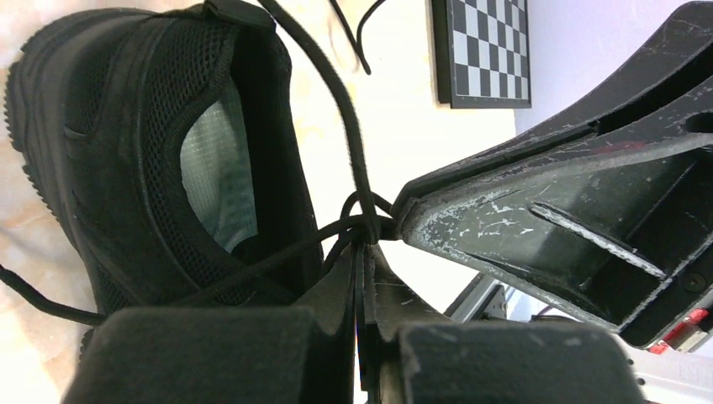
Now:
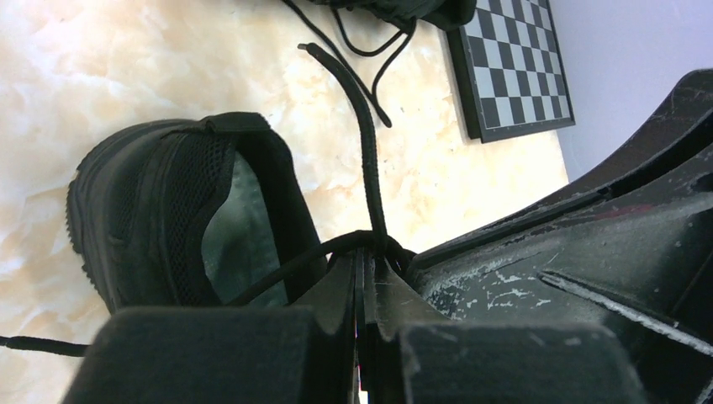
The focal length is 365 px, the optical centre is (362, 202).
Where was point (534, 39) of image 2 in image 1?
[508, 16]
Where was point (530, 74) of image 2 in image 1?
[500, 50]
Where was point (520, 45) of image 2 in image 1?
[496, 19]
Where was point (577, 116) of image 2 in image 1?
[533, 100]
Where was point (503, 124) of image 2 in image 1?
[471, 93]
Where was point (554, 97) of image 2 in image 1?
[517, 77]
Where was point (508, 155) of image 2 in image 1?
[470, 125]
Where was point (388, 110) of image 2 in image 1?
[368, 58]
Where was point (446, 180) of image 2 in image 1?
[413, 140]
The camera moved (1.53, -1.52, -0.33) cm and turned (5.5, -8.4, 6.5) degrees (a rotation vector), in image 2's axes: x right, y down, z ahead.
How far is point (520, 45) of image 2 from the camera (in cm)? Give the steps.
Match in image 1: (496, 19)
Lens distortion: small
Corrected for the turn = (496, 19) rotated by (-5.5, 8.4, -6.5) degrees = (532, 34)
Disparity in x = 532 - 520 = 12 px
Pixels from centre = 532 - 362 = 170 px
Depth = (focal length * move right - pixels from centre * move ahead) / disparity = (365 * 1.53 - 170 * (-0.33)) / 12 = (558.45 - (-56.1)) / 12 = 614.55 / 12 = 51.2 cm
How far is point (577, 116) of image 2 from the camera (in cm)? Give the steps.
Match in image 1: (533, 100)
Lens distortion: small
Corrected for the turn = (533, 100) rotated by (-5.5, 8.4, -6.5) degrees = (586, 108)
Disparity in x = 586 - 577 = 9 px, too small to triangulate
Depth by eye ≈ 62.8 cm
